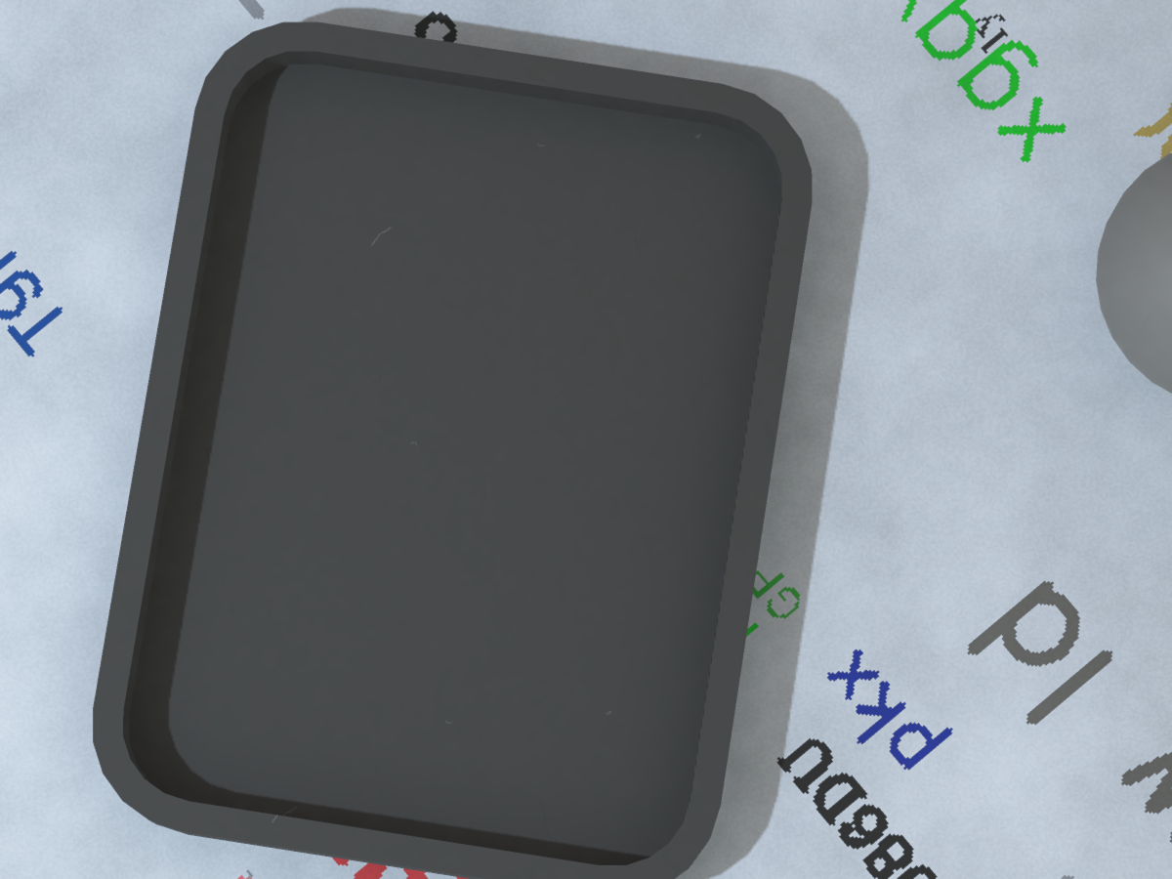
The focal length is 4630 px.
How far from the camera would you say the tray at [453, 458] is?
~117.3 cm
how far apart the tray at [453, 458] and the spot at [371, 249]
~5.8 cm
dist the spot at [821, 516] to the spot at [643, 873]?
~10.4 cm
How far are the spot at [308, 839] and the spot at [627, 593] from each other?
~10.2 cm
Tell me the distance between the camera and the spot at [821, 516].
~117.4 cm
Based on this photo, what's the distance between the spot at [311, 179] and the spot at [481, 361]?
~6.4 cm
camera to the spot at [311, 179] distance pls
~118.3 cm
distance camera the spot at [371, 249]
~118.0 cm
